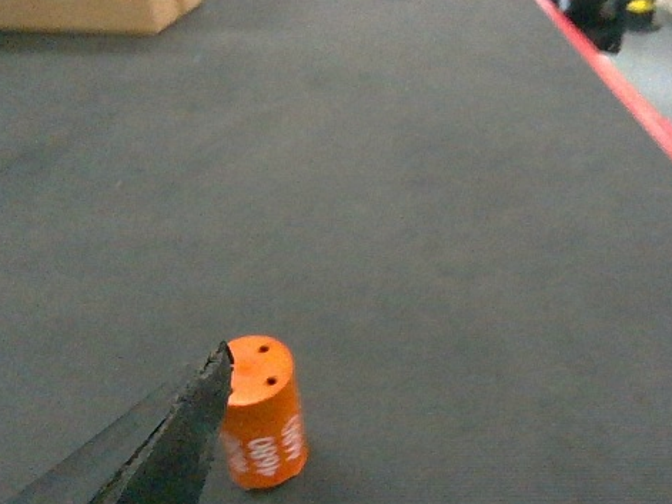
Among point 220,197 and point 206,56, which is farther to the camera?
point 206,56

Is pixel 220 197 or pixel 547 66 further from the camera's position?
pixel 547 66

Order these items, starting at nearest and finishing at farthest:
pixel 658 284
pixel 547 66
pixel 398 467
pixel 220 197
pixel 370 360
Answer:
1. pixel 398 467
2. pixel 370 360
3. pixel 658 284
4. pixel 220 197
5. pixel 547 66

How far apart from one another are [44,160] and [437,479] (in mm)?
583

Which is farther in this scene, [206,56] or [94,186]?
[206,56]

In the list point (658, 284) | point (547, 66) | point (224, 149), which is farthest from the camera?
point (547, 66)

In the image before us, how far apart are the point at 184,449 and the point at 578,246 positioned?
49.3cm

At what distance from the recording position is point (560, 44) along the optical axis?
1.007 m

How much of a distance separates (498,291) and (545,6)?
1.008 m

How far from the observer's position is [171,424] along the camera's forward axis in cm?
8.5

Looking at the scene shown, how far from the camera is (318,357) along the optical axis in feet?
1.365

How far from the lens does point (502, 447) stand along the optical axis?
1.135 feet

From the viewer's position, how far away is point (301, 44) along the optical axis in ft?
3.360

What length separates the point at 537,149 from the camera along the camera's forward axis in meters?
0.680

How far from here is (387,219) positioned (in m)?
0.562

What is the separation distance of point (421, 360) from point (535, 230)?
20.8 centimetres

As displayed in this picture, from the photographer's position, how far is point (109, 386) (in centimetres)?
40.5

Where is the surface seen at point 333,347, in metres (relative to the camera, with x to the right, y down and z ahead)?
(-0.001, 0.070, 0.423)

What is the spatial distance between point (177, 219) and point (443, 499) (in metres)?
0.374

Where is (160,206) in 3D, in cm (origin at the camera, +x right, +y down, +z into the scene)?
(-17.6, -4.6, 59.7)

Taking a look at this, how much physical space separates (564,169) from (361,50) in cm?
49.4

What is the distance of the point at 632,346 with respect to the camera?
40.8 centimetres

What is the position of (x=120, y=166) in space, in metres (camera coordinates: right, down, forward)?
(-0.242, -0.097, 0.672)
